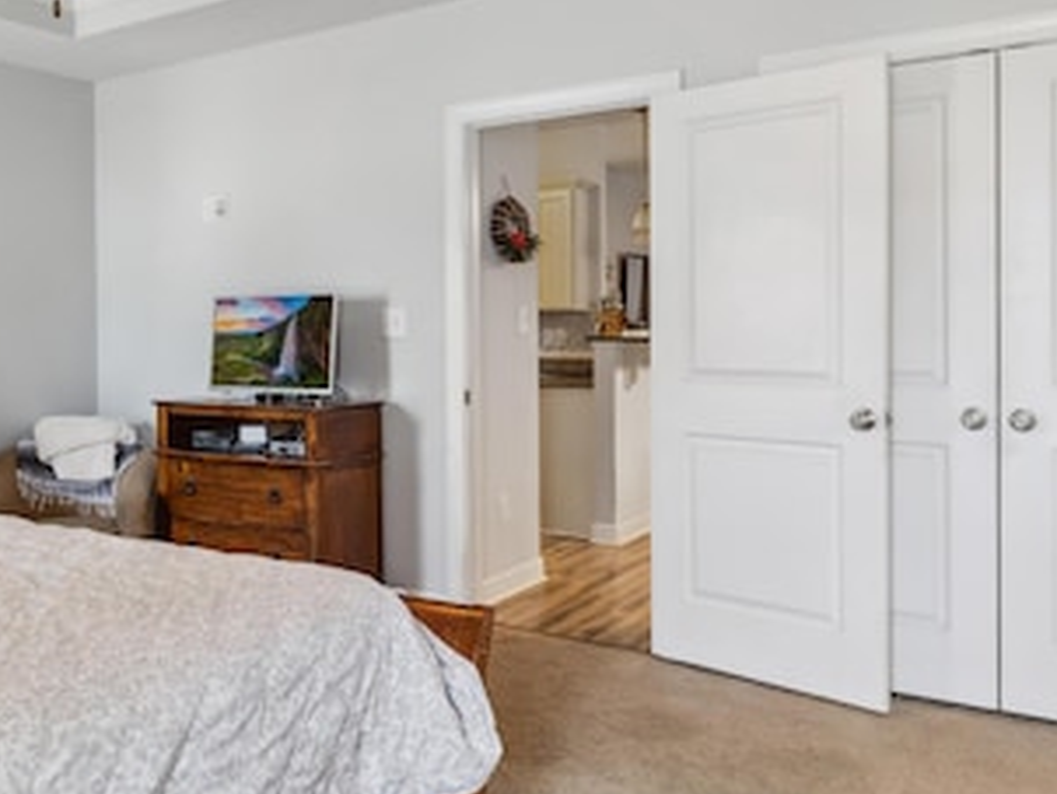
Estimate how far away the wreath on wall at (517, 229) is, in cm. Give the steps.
Opposite edges: (513, 195), (513, 264)
Real size ≈ 30.5 cm
Apparent size = 264 − 195 = 69 px
Focal length ≈ 1080 px
Distance = focal length × real size ÷ apparent size = 1080 × 30.5 ÷ 69 = 477.4 cm
